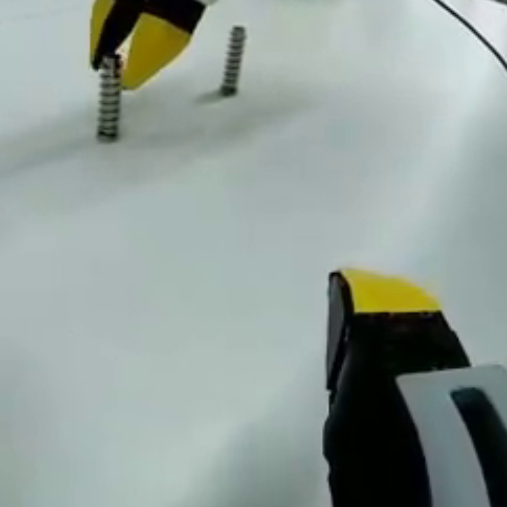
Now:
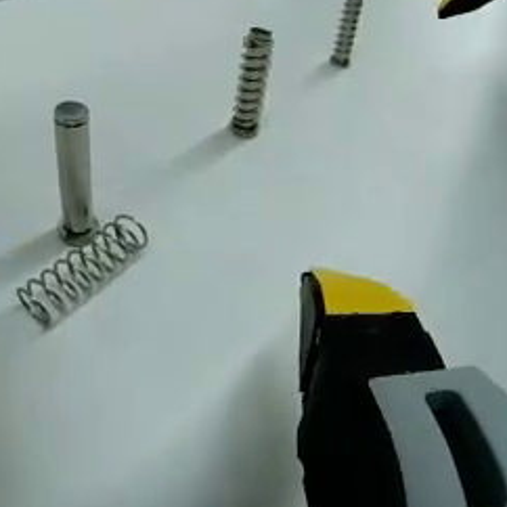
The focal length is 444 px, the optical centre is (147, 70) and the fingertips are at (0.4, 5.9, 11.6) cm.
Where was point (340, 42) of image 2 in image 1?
[227, 73]
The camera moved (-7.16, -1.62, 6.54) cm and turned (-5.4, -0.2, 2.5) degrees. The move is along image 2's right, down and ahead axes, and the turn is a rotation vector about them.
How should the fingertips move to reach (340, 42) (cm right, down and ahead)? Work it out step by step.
In image 1: (227, 73)
Lens distortion: too large to triangulate
Estimated depth ≈ 30.9 cm
Right of the camera ≈ 14.4 cm
Down from the camera ≈ -2.0 cm
Offset = (right, down, depth) − fingertips = (14.4, -2.0, 30.9) − (0.4, 5.9, 11.6) = (14.0, -7.9, 19.3) cm
Is that point where the fingertips would close? no
